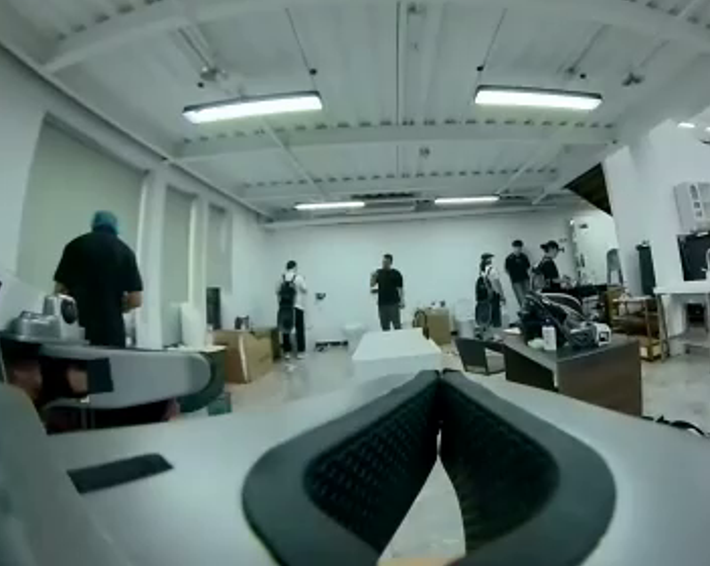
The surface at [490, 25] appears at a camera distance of 5ft.
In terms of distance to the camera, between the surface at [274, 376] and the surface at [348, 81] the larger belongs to the surface at [274, 376].
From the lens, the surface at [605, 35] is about 4ft away.
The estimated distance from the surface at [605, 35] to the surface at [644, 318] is 10ft.
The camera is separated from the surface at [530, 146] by 11ft.
